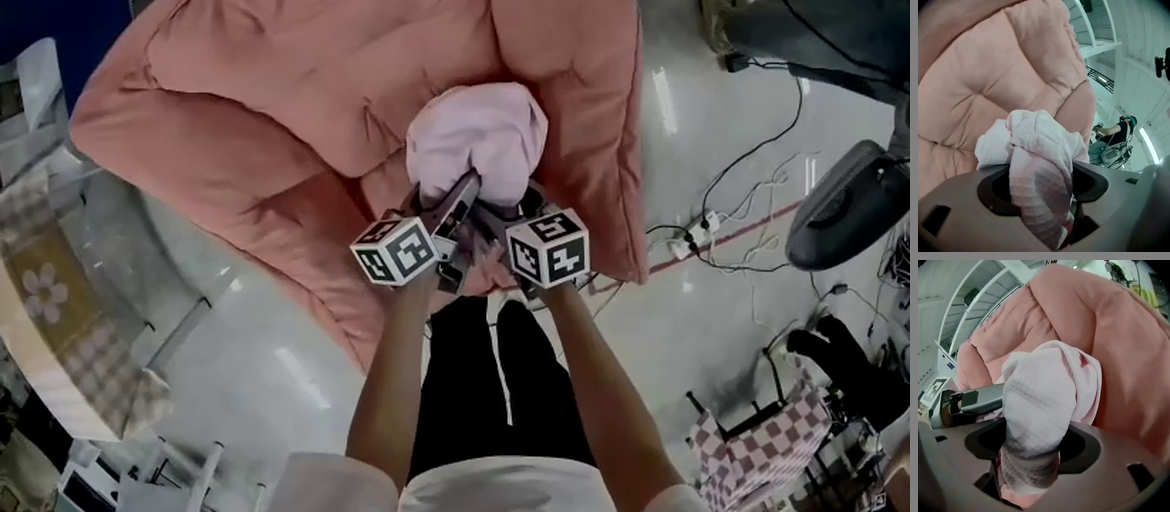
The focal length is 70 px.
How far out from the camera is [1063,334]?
16.5cm

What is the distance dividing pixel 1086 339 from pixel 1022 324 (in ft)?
0.660

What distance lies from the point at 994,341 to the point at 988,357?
0.080 meters

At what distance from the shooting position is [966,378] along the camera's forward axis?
0.730ft

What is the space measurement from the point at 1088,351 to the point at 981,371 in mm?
405

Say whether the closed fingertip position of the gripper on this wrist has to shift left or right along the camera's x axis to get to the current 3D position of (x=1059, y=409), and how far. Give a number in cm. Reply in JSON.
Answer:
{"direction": "right", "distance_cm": 3.8}

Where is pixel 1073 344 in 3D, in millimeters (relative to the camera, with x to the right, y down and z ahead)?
(71, -94, 156)

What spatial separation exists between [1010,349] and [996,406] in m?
0.258

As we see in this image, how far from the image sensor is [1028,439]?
58mm

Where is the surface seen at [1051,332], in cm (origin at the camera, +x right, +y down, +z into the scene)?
(2.7, -15.7, 19.0)

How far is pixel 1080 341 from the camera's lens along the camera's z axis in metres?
0.138

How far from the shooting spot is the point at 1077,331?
128mm

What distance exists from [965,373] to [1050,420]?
1.321ft

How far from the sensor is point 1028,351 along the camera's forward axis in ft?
0.761

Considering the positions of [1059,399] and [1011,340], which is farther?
[1011,340]

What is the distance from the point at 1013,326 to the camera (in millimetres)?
196

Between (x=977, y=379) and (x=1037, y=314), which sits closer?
(x=1037, y=314)

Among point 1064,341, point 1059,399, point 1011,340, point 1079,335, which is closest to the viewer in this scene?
point 1059,399

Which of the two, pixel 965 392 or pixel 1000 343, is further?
pixel 1000 343

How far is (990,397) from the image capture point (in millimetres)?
71

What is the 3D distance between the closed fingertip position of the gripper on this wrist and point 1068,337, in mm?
192

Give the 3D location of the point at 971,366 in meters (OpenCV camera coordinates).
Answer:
(-0.332, -0.089, 0.235)

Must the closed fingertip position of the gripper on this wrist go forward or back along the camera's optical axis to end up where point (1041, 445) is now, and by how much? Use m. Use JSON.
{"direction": "back", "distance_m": 0.050}

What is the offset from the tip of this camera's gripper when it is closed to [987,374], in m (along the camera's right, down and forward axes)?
(-0.240, -0.104, 0.182)

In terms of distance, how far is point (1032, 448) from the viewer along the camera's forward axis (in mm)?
56

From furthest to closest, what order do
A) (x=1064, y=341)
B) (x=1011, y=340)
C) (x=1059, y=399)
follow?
(x=1011, y=340) > (x=1064, y=341) > (x=1059, y=399)

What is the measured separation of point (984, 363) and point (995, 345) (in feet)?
0.385
